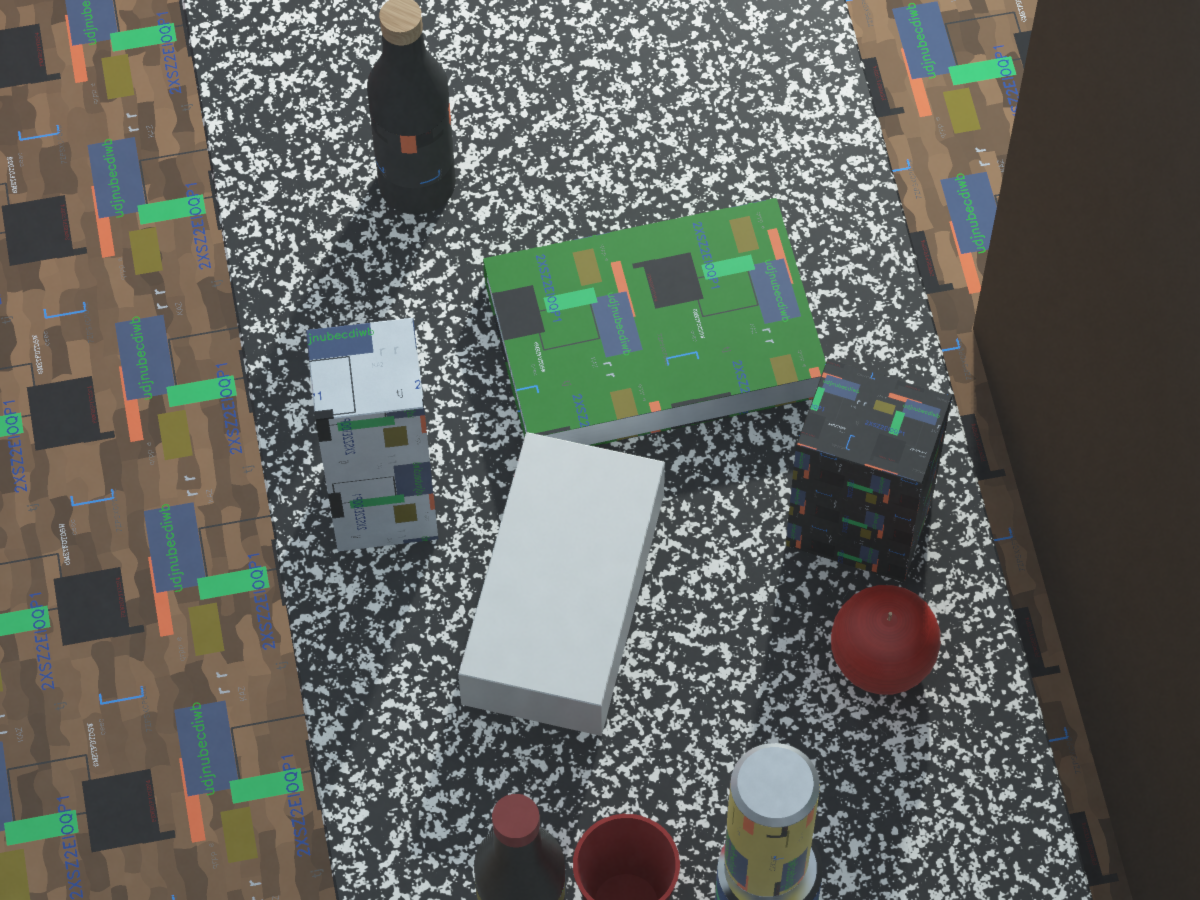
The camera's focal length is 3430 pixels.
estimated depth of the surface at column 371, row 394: 7.7 feet
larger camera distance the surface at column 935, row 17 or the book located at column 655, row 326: the surface at column 935, row 17
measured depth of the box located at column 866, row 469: 7.8 feet
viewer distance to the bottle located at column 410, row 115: 8.3 feet
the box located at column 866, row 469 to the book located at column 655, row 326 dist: 0.9 feet
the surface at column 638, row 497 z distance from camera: 8.1 feet
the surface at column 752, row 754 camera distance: 6.7 feet
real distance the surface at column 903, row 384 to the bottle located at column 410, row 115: 1.4 feet
